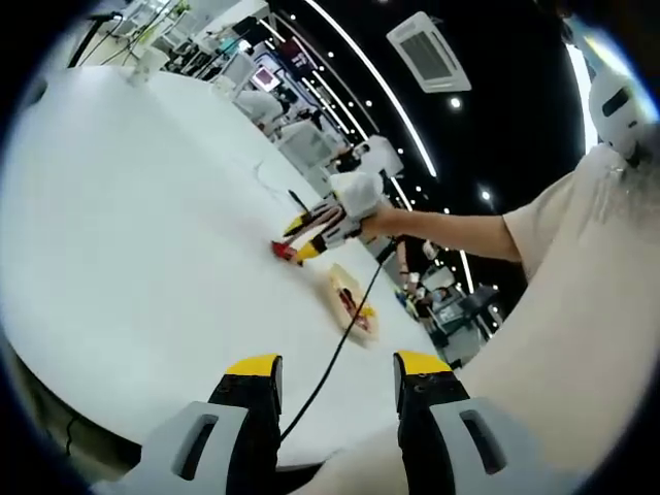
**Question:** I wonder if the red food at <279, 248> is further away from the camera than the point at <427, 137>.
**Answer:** No.

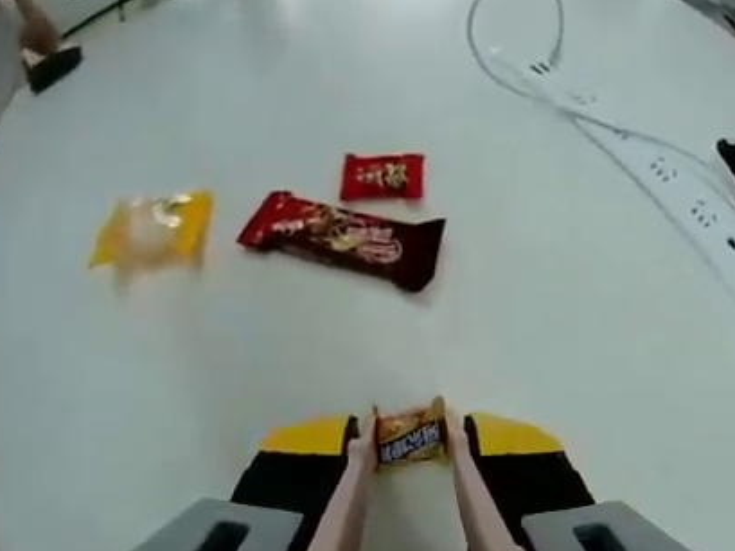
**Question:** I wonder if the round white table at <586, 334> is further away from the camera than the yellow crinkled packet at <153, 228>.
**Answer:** No.

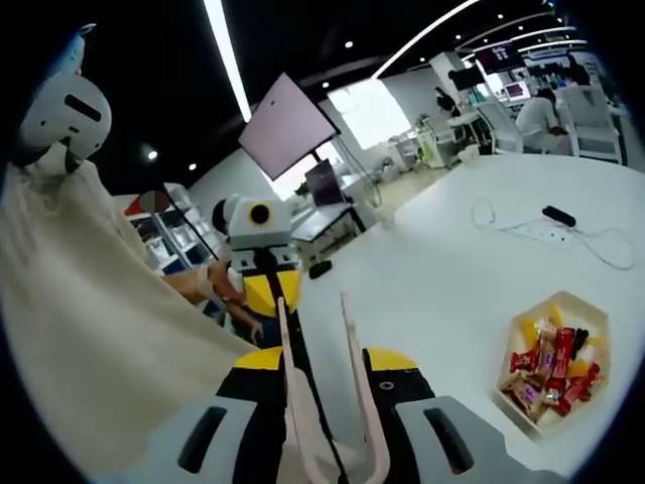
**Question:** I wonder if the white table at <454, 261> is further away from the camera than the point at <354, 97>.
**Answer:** No.

